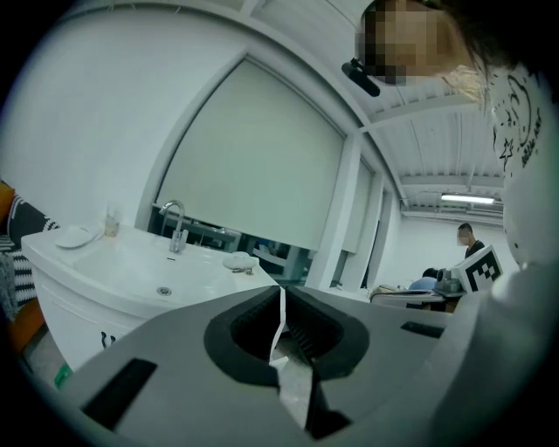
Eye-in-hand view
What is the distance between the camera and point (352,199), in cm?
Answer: 150.3 centimeters
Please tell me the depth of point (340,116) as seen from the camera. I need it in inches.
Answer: 51.9 inches
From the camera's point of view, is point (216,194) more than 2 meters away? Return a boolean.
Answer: false
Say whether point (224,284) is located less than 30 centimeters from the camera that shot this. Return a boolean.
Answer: false
